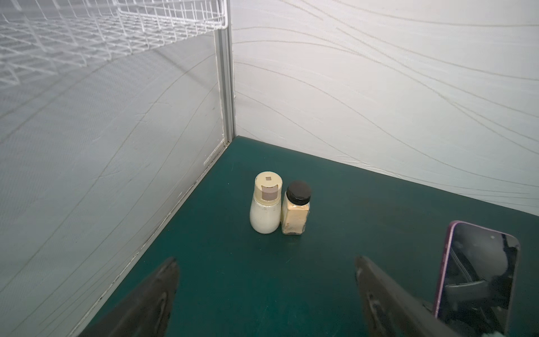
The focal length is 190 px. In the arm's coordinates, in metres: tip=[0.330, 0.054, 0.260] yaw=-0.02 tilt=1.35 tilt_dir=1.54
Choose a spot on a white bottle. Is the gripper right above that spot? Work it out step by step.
White bottle: pixel (264, 213)
Spot straight below the gripper: below the picture
Gap right in the picture ≈ 0.013 m
Gap up in the picture ≈ 0.171 m
Picture right, in the arm's axes = (cos(yaw), sin(yaw)) = (cos(-0.02), sin(-0.02)) = (1.000, -0.020)
Picture up, in the arm's axes = (-sin(yaw), cos(yaw)) = (0.020, 1.000)
Move = gap right × picture right + gap up × picture up = 0.013 × (1.000, -0.020) + 0.171 × (0.020, 1.000) = (0.016, 0.171) m
Target = tip + move = (0.330, 0.054) + (0.016, 0.171) = (0.346, 0.225) m
Length of the move = √(0.016² + 0.171²) = 0.172 m
Lined up (within 0.02 m)? 0.172 ≥ 0.02, so no
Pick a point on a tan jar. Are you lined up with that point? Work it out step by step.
Tan jar: pixel (295, 215)
Spot straight below the gripper: below the picture
Gap right in the picture ≈ 0.068 m
Gap up in the picture ≈ 0.164 m
Picture right, in the arm's axes = (cos(yaw), sin(yaw)) = (cos(-0.02), sin(-0.02)) = (1.000, -0.020)
Picture up, in the arm's axes = (-sin(yaw), cos(yaw)) = (0.020, 1.000)
Move = gap right × picture right + gap up × picture up = 0.068 × (1.000, -0.020) + 0.164 × (0.020, 1.000) = (0.071, 0.163) m
Target = tip + move = (0.330, 0.054) + (0.071, 0.163) = (0.401, 0.217) m
Length of the move = √(0.071² + 0.163²) = 0.178 m
Lined up (within 0.02 m)? 0.178 ≥ 0.02, so no
